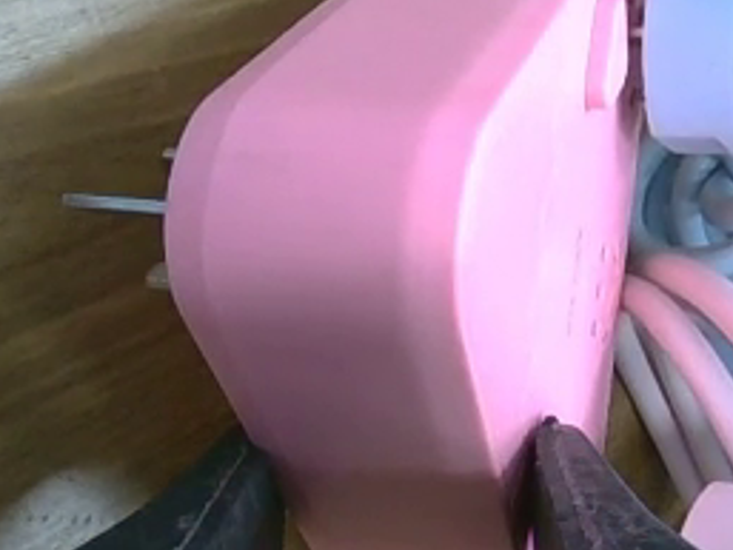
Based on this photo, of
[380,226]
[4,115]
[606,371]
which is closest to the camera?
[380,226]

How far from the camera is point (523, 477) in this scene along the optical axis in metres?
0.137

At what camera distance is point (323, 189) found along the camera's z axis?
0.106 m

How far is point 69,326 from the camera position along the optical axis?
160mm

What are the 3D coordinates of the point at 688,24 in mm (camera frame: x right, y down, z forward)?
(50, -38, 169)

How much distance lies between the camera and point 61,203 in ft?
0.519

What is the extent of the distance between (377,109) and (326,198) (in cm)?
1.1

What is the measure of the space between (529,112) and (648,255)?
93 millimetres

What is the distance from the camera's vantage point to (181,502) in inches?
4.41

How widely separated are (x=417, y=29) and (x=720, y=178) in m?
0.106

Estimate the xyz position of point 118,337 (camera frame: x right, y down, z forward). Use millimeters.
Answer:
(-36, 9, 165)

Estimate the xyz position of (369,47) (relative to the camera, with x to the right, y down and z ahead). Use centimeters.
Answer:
(0.0, -2.5, 12.3)

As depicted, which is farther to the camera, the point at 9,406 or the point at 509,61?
the point at 9,406

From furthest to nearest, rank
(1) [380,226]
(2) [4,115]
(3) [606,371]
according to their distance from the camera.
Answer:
(3) [606,371]
(2) [4,115]
(1) [380,226]

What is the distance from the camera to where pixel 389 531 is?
5.57 inches

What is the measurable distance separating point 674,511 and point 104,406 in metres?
0.165

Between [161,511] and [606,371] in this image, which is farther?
[606,371]

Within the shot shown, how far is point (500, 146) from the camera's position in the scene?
113 mm

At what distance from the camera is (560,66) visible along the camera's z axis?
136mm

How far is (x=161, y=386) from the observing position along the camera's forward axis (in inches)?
6.71

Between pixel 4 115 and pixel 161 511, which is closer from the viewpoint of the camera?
pixel 161 511

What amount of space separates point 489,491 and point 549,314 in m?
0.025
